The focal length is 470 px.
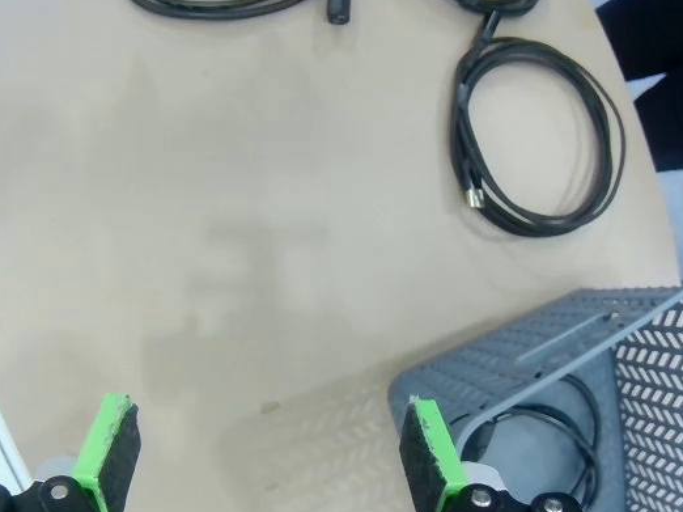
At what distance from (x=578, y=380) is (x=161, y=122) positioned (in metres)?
0.375

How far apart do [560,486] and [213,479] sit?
29.3 cm

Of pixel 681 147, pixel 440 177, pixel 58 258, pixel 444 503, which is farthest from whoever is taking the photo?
pixel 681 147

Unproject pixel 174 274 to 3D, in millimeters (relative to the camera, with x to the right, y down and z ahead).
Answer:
(-107, 11, 293)

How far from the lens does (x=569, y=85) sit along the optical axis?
0.365 meters

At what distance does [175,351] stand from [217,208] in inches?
3.82

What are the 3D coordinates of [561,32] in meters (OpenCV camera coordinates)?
(0.201, -0.203, 0.366)

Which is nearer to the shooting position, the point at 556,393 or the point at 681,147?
the point at 556,393

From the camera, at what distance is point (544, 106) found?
0.358 metres

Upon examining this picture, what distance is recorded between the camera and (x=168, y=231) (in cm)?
29.3

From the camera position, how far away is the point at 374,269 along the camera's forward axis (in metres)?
0.322

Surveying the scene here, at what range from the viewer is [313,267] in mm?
313

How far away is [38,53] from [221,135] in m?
0.157

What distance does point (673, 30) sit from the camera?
1.782 ft

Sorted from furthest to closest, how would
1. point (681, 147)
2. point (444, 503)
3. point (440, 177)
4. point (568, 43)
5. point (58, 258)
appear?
1. point (681, 147)
2. point (568, 43)
3. point (440, 177)
4. point (58, 258)
5. point (444, 503)

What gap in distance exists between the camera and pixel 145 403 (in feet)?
0.939

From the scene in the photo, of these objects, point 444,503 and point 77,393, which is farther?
point 77,393

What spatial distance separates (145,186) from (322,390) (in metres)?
0.180

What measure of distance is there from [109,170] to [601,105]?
39.5 centimetres

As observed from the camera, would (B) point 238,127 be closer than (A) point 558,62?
Yes

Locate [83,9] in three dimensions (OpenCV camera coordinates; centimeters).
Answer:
(-18.5, -18.4, 28.0)

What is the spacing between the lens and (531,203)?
0.352 metres

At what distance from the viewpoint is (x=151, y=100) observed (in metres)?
0.291
